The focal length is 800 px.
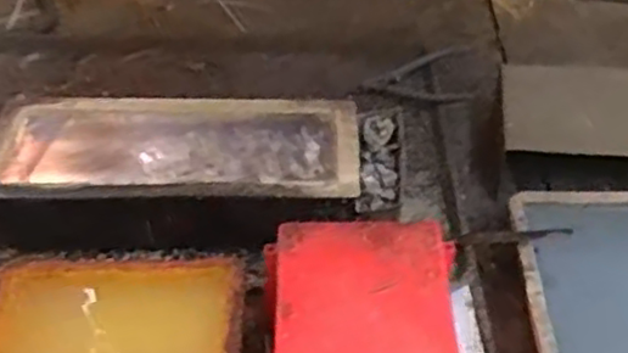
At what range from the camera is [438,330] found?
585 millimetres

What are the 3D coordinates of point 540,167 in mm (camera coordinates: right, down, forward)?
(240, -10, 831)

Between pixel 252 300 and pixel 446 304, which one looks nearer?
pixel 446 304

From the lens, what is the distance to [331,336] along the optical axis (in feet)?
1.929

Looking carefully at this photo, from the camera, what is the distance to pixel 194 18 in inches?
43.84

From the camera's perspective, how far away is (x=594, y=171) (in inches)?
32.03

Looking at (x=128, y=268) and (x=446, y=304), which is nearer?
(x=446, y=304)

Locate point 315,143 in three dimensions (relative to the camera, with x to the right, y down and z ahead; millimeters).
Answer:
(2, -33, 792)

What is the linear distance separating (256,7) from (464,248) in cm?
54.7

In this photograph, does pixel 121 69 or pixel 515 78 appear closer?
pixel 515 78

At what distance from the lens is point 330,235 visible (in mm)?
660

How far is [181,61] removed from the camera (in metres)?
1.017

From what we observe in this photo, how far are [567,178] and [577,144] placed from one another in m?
0.038

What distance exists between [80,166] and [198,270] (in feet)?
0.530

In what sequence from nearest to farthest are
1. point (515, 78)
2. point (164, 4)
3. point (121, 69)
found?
point (515, 78)
point (121, 69)
point (164, 4)

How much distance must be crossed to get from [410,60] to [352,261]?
42.7 centimetres

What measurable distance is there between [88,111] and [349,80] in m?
0.328

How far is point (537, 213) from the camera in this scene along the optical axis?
76.6cm

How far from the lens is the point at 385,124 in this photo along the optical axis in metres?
0.810

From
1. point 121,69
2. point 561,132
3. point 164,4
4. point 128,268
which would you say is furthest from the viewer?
point 164,4

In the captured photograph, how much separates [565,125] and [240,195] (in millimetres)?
343

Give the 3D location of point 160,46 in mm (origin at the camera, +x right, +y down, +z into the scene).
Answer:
(-192, -163, 1044)

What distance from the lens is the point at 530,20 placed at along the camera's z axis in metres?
1.148
